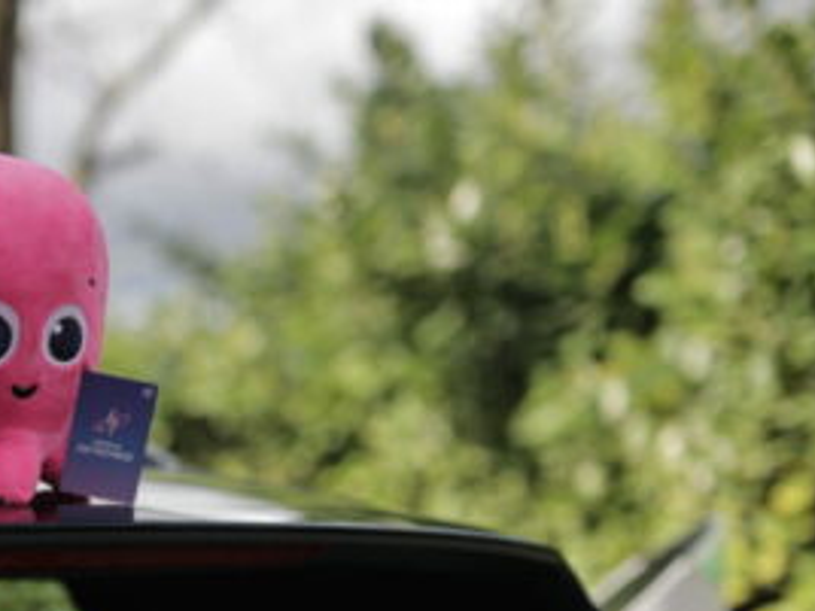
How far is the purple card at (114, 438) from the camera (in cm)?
207.6
